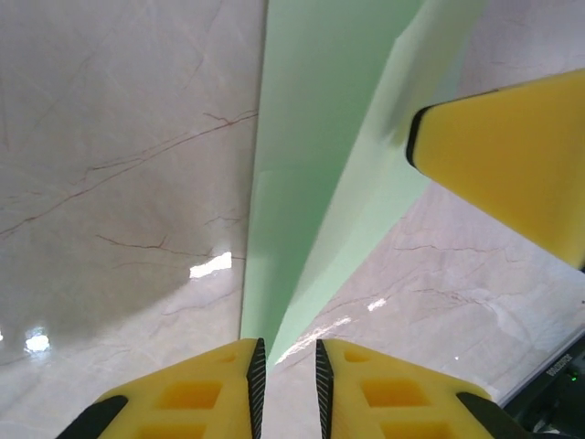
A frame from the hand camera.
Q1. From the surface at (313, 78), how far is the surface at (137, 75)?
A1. 5.1cm.

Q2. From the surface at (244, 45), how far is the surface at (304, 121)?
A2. 2.9cm.

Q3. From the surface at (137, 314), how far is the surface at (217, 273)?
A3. 2.6cm.

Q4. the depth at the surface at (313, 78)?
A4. 11.0cm.

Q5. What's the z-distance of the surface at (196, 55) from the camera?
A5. 9.0cm.

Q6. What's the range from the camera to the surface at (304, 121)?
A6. 11.3cm.

